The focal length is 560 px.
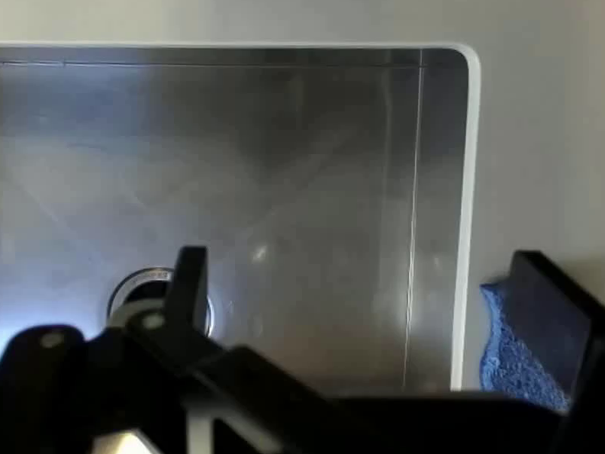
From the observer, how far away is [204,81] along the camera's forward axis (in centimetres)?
58.7

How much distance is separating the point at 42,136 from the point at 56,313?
7.90 inches

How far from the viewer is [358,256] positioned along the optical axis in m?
0.64

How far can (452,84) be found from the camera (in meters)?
0.52

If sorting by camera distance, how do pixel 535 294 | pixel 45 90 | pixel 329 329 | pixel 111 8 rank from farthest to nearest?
pixel 329 329 → pixel 45 90 → pixel 111 8 → pixel 535 294

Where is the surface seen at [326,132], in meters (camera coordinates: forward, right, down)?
(0.607, 0.025, -0.103)

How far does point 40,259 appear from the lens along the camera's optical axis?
1.993ft

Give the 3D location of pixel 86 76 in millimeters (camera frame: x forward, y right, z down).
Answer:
(576, -231, -161)

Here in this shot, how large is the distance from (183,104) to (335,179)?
184mm

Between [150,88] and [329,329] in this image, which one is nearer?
[150,88]

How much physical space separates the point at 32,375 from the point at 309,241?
1.765 ft

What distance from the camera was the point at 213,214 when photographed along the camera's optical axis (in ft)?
2.02

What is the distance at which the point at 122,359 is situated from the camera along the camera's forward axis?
0.360ft

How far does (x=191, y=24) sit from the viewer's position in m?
0.42

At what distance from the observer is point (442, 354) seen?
561 mm

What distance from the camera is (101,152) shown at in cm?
59.2

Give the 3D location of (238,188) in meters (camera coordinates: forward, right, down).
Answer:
(0.612, -0.071, -0.042)

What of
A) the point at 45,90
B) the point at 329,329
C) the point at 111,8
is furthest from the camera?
the point at 329,329

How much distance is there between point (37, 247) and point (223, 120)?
0.25 meters

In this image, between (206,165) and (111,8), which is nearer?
(111,8)

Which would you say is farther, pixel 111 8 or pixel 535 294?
pixel 111 8

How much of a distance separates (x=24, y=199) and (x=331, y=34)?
38.6 centimetres

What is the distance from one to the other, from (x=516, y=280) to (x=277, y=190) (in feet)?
1.52
